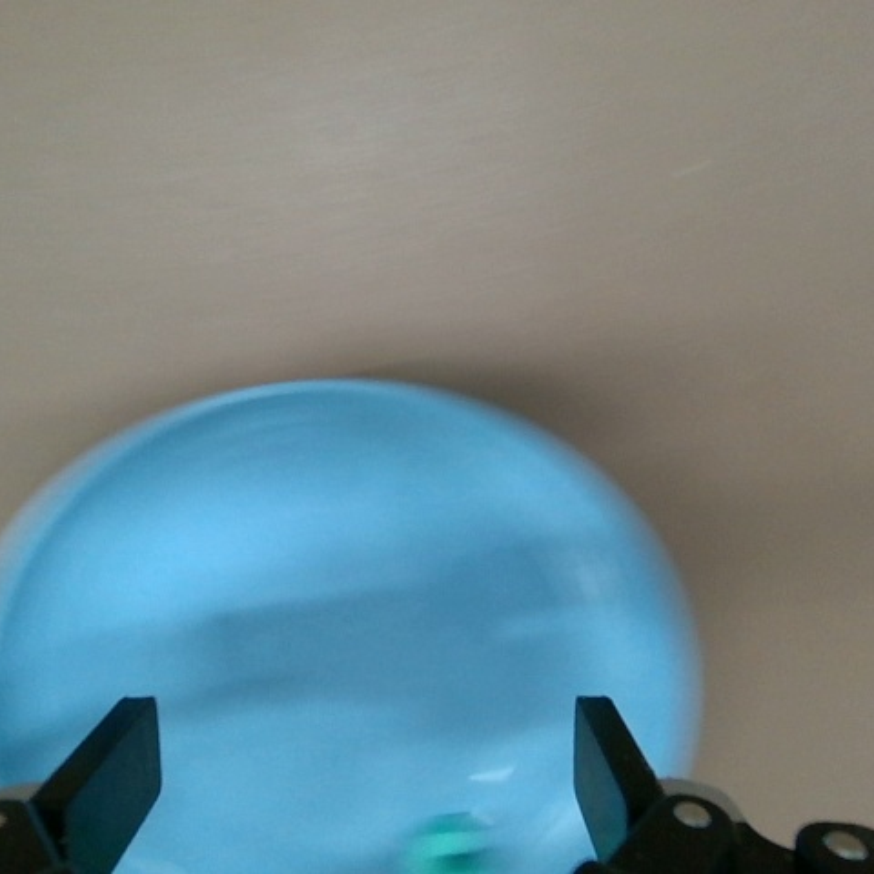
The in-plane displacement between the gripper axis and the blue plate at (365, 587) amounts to 0.2in left and 0.6in up.
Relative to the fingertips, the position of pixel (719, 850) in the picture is lower.
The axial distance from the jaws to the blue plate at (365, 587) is 1.8in.
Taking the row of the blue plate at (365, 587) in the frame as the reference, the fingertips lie below it.
